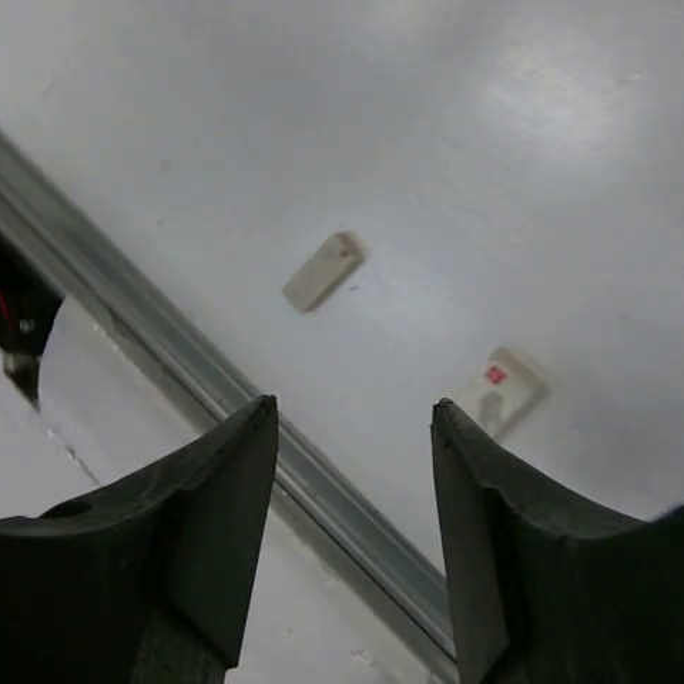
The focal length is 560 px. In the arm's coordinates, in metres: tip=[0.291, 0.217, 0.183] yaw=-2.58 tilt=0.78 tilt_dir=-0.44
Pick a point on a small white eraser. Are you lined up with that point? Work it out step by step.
Small white eraser: at (338, 257)
Where the gripper would land if it went straight down: (515, 309)
Gap right in the image ~ -0.100 m
Gap up in the image ~ 0.023 m
Image right, in the arm's axes = (cos(yaw), sin(yaw)) = (cos(-2.58), sin(-2.58)) = (-0.846, -0.533)
Image up, in the arm's axes = (-sin(yaw), cos(yaw)) = (0.533, -0.846)
Move = gap right * image right + gap up * image up = -0.100 * (-0.846, -0.533) + 0.023 * (0.533, -0.846) = (0.097, 0.034) m
Goal = tip + move = (0.291, 0.217) + (0.097, 0.034) = (0.388, 0.251) m
Distance to move = sqrt(0.097**2 + 0.034**2) = 0.103 m
Lined up (within 0.02 m)? 0.103 >= 0.02, so no
